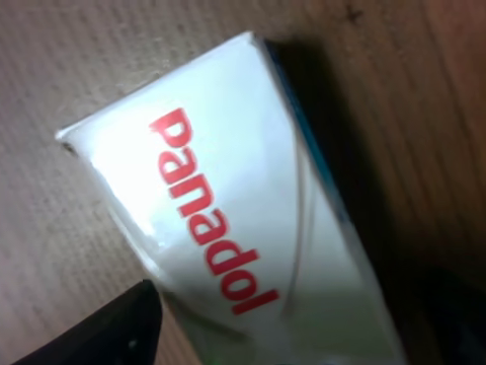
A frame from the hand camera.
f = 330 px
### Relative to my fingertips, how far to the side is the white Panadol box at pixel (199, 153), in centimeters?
1.8 left

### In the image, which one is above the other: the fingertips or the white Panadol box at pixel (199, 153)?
the white Panadol box at pixel (199, 153)

